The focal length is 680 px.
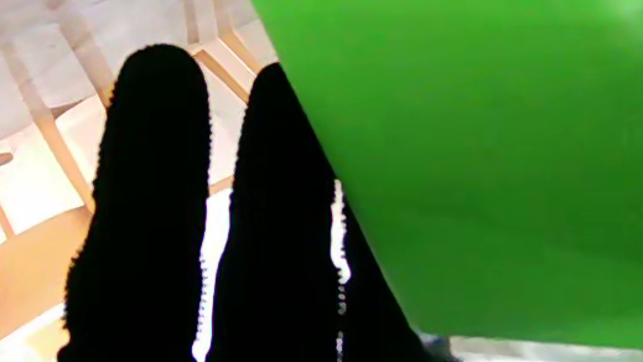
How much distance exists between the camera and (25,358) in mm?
432

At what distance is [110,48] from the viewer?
1.091 feet

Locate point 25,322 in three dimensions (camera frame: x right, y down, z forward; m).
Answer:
(-0.197, 0.094, 0.438)

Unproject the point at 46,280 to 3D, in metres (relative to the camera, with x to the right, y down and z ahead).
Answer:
(-0.188, 0.068, 0.451)

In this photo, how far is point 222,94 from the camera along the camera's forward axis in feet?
1.817

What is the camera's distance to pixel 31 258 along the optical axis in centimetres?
45.3

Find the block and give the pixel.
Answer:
(502,21)

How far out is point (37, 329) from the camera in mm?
440

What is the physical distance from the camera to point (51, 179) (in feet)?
1.564

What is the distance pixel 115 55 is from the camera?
0.361 metres

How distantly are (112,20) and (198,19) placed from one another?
13.7 cm

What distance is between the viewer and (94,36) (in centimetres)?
28.2
